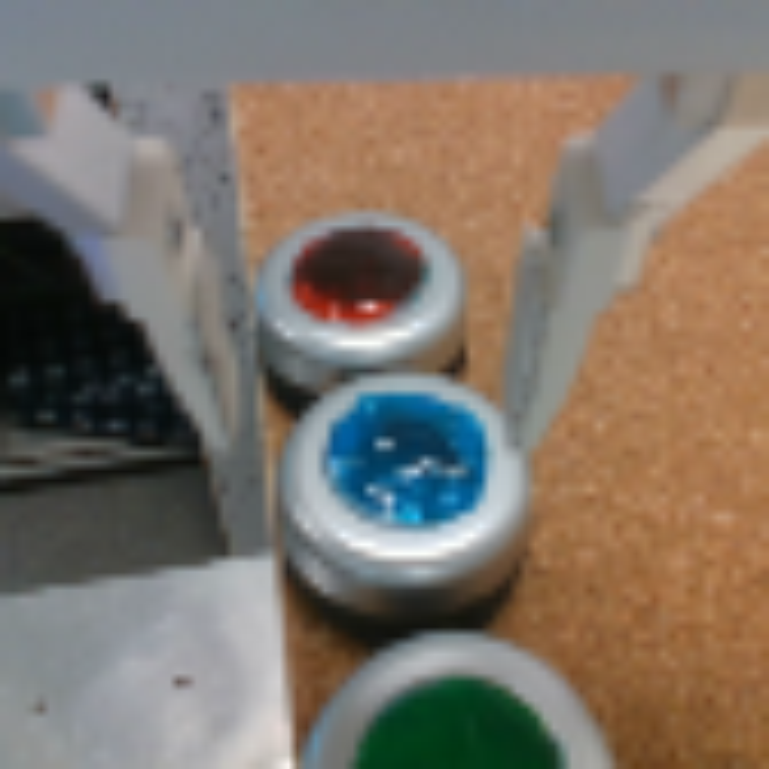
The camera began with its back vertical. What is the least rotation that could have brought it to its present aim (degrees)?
48°.
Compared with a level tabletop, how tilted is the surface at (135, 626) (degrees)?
0°.
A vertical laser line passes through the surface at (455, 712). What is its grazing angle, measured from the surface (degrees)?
86°.
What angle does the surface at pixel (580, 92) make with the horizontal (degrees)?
0°.
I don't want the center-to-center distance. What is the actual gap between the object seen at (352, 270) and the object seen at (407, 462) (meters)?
0.04 m.
